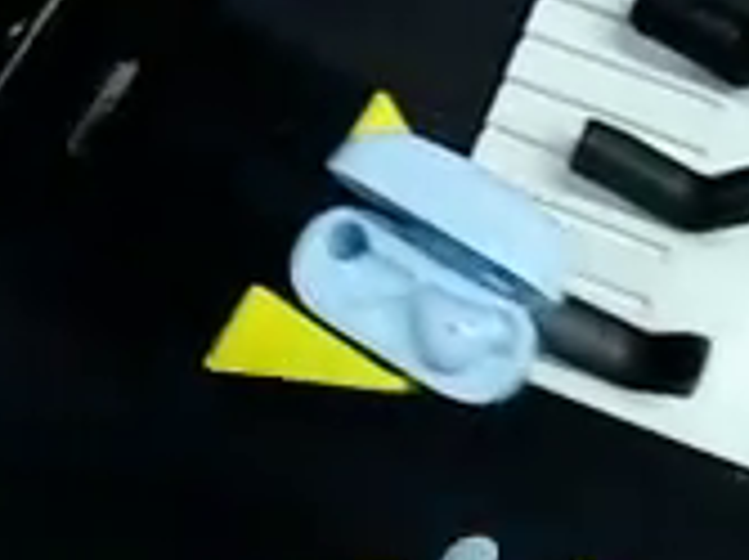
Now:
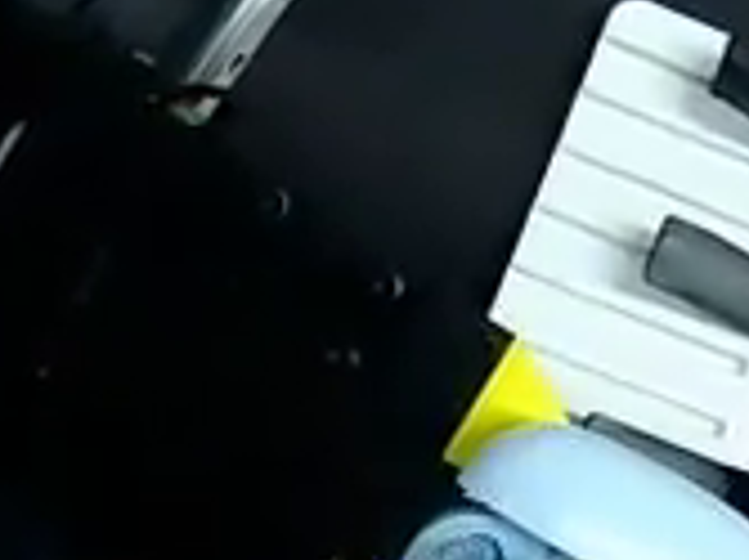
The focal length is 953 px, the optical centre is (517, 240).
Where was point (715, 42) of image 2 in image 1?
out of view
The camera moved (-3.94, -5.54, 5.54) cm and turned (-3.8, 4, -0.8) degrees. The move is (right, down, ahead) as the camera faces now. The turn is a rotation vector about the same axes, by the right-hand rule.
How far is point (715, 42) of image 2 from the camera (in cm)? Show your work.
In image 1: out of view, so can't triangulate
Depth by eye ≈ 29.6 cm
